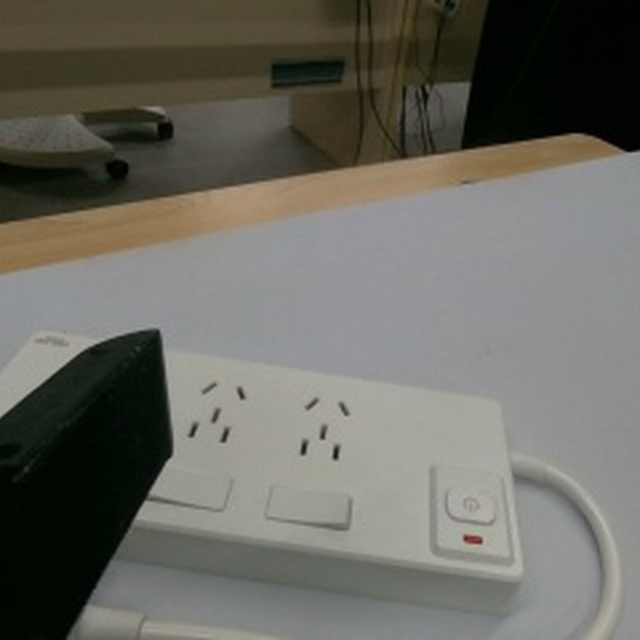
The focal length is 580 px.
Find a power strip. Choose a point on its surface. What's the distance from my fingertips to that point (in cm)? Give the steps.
Where the fingertips would meet: pixel (404, 358), depth ≈ 11.4 cm
Power strip: pixel (332, 486), depth ≈ 21.4 cm
Forward = object depth - fingertip depth = 21.4 - 11.4 = 10.0 cm
Right of the fingertips ≈ -1.8 cm
Down from the fingertips ≈ 5.4 cm
Straight-line distance = √(forward² + right² + down²) = √(10.0² + (-1.8)² + 5.4²) = 11.5 cm
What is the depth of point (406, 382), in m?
0.297
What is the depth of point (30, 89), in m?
1.234
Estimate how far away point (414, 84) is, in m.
1.722
